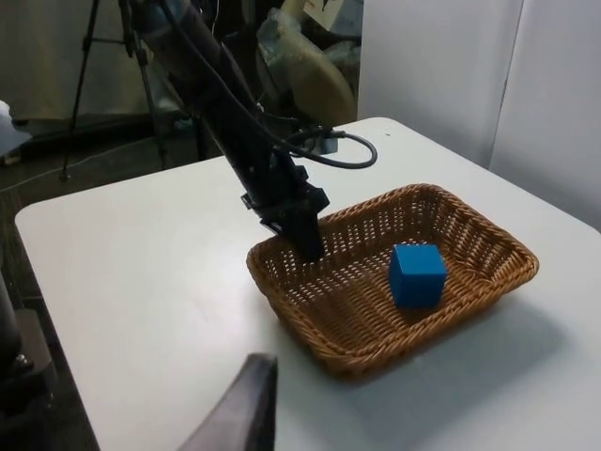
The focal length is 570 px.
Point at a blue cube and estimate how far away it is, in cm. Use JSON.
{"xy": [418, 272], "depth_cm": 62.9}
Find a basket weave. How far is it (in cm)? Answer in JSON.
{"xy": [334, 303], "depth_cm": 66.7}
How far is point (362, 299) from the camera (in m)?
0.671
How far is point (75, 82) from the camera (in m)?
2.528
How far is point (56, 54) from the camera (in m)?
2.428
